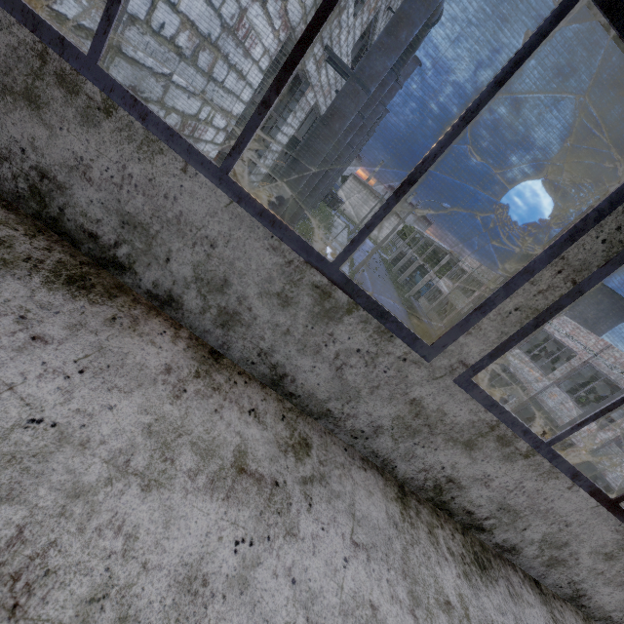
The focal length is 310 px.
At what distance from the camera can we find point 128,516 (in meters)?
1.03

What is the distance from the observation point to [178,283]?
1.77 meters

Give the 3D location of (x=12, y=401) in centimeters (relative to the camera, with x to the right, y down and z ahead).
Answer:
(-101, 30, 105)

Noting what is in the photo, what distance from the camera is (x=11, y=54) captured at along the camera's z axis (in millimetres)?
1407

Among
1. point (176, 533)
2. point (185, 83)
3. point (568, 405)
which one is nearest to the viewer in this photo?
point (176, 533)

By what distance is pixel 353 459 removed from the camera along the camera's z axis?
6.66 feet

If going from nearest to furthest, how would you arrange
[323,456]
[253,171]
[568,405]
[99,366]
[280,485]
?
[99,366] → [280,485] → [323,456] → [253,171] → [568,405]

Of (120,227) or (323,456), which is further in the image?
(323,456)

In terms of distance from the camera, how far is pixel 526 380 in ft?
67.1

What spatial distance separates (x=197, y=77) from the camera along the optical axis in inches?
139

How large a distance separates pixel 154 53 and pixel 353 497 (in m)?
3.87

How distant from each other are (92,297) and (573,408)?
22.4 meters

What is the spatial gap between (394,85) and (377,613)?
72.3 ft

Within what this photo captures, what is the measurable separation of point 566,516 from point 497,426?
3.20 ft

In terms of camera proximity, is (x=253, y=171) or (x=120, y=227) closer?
(x=120, y=227)

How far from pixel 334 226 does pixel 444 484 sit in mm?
47374

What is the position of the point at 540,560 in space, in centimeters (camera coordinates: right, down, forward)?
(174, 189, 238)

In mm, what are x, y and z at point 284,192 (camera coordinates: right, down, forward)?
(-683, -2935, 7668)

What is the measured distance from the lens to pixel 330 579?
1336 mm

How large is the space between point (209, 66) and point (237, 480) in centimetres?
426

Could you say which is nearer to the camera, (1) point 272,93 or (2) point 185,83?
(1) point 272,93

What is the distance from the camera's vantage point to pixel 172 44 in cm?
288

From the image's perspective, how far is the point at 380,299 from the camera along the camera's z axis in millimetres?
30781
